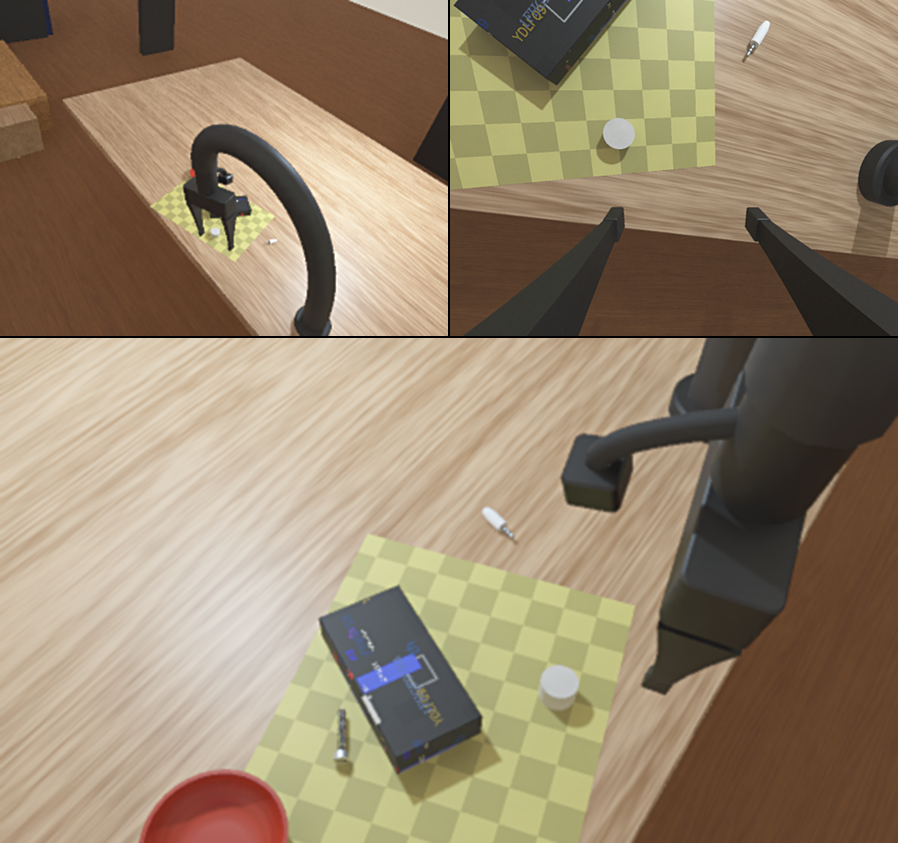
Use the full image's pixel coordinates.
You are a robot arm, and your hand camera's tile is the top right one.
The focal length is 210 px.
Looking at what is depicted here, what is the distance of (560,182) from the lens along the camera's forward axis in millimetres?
195

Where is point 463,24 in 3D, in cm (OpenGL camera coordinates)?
(-16.2, 11.1, -15.8)

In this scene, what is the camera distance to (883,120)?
10.76 inches

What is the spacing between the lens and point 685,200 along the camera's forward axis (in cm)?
22.8

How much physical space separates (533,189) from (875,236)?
45.8 centimetres

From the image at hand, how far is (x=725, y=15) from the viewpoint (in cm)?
20.2

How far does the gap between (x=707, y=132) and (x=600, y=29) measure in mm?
135

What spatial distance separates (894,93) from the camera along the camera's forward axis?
26.9 centimetres

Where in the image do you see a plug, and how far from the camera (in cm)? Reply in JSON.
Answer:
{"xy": [758, 36], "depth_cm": 20.4}

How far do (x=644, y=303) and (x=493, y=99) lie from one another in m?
1.026

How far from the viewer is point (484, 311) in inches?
30.91

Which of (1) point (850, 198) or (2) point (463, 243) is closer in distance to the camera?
(1) point (850, 198)

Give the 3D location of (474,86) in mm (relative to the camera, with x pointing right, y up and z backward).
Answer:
(-162, 66, -167)

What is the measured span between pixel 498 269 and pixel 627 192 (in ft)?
2.946

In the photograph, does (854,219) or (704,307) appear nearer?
(854,219)

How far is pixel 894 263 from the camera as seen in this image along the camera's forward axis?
1303 millimetres

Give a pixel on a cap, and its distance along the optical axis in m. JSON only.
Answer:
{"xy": [619, 133], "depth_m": 0.182}

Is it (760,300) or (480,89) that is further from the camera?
(760,300)

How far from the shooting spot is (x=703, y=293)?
1005 millimetres
